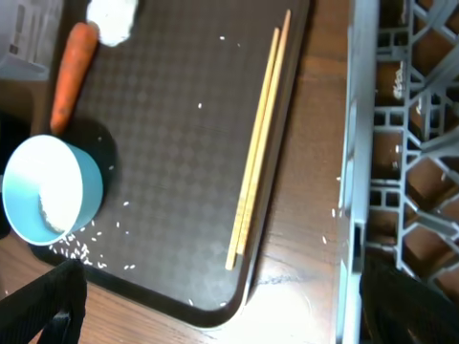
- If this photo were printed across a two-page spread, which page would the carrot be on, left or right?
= left
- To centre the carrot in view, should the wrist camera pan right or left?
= left
